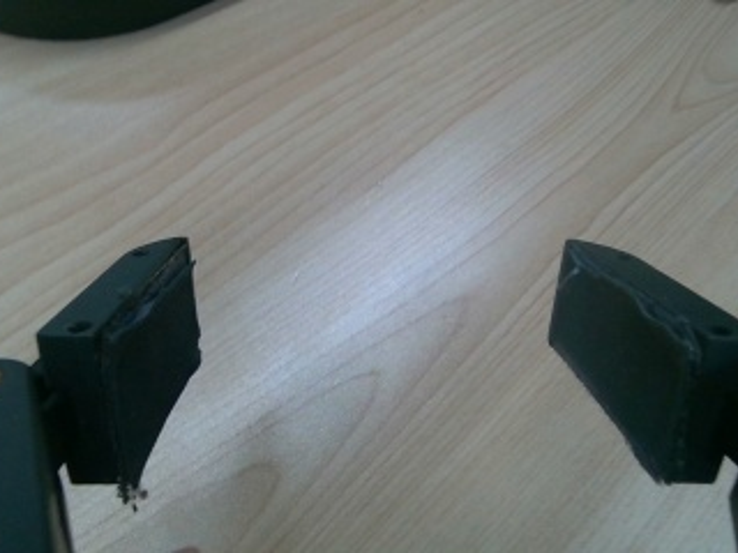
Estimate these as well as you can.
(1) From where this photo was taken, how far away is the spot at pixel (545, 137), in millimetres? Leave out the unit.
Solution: 209
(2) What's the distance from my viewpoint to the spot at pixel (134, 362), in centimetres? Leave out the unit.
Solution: 7.7
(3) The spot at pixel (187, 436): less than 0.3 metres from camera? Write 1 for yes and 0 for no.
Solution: 1
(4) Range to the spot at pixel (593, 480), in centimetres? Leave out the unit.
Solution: 14.6
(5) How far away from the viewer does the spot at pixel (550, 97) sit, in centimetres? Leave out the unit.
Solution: 22.0
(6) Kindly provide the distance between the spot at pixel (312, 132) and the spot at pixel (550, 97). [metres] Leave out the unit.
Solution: 0.105
